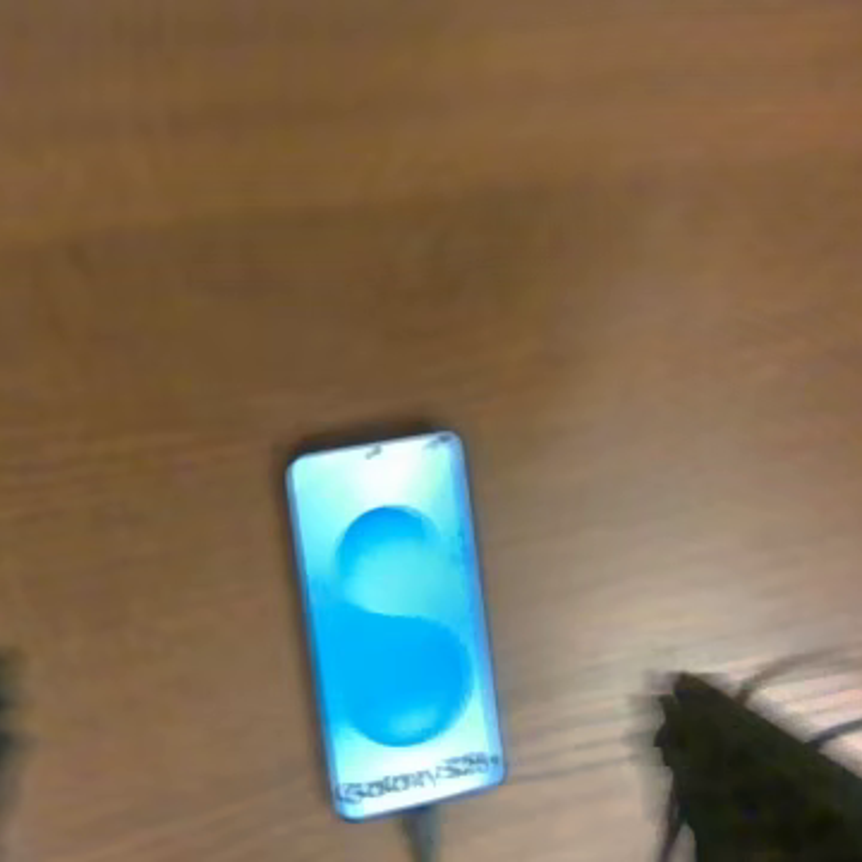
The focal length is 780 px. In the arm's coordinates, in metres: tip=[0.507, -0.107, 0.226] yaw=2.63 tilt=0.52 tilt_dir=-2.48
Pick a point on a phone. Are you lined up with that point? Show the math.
Phone: at (379, 499)
Going straight down, the gripper lands at: (223, 524)
Offset right in the picture: about 0.063 m
Offset up in the picture: about 0.011 m
Picture right, in the arm's axes = (cos(yaw), sin(yaw)) = (cos(2.63), sin(2.63)) = (-0.872, 0.490)
Picture up, in the arm's axes = (-sin(yaw), cos(yaw)) = (-0.490, -0.872)
Move = offset right * picture right + offset up * picture up = 0.063 * (-0.872, 0.490) + 0.011 * (-0.490, -0.872) = (-0.060, 0.021) m
Target = tip + move = (0.507, -0.107) + (-0.060, 0.021) = (0.447, -0.086) m
Distance to move = sqrt((-0.060)^2 + 0.021^2) = 0.064 m
Lined up (within 0.02 m)? 0.064 >= 0.02, so no
